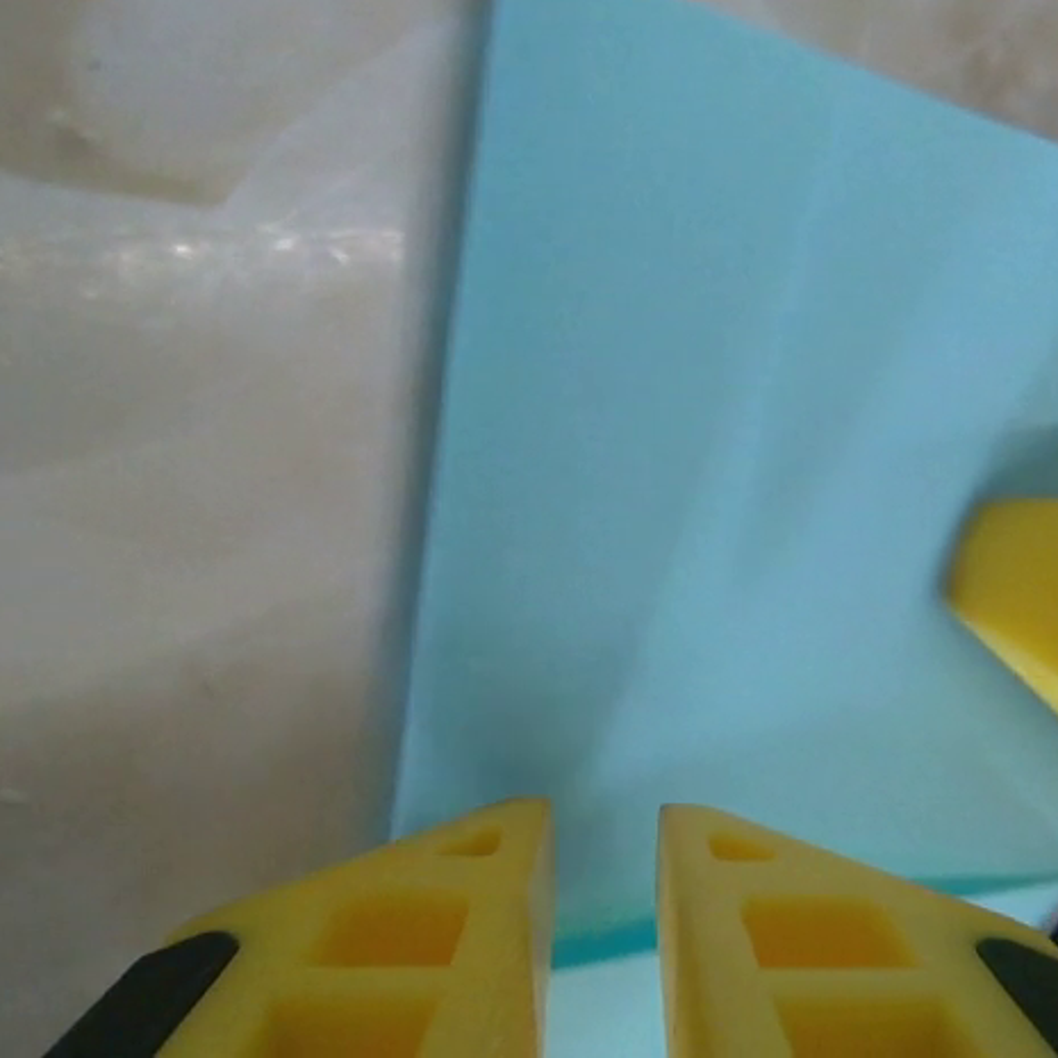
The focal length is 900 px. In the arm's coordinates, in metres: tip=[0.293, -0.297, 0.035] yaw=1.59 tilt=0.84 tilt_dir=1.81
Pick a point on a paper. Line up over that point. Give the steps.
Paper: at (788, 308)
Spot straight below the gripper: (536, 804)
Error right in the image ≈ 0.034 m
Error up in the image ≈ 0.053 m
Image right, in the arm's axes = (cos(yaw), sin(yaw)) = (cos(1.59), sin(1.59)) = (-0.019, 1.000)
Image up, in the arm's axes = (-sin(yaw), cos(yaw)) = (-1.000, -0.019)
Move = error right × image right + error up × image up = 0.034 × (-0.019, 1.000) + 0.053 × (-1.000, -0.019) = (-0.054, 0.033) m
New position = tip + move = (0.293, -0.297) + (-0.054, 0.033) = (0.239, -0.264) m
Length of the move = √((-0.054)² + 0.033²) = 0.063 m
Lined up before moving (within 0.02 m)? 0.063 ≥ 0.02, so no
